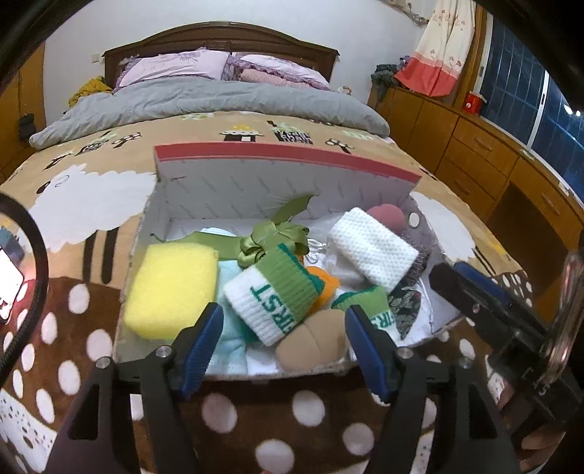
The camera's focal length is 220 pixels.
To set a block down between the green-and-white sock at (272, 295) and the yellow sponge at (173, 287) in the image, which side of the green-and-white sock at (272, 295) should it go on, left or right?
Left
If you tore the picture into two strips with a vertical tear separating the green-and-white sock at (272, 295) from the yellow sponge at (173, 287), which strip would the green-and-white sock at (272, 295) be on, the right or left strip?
Right
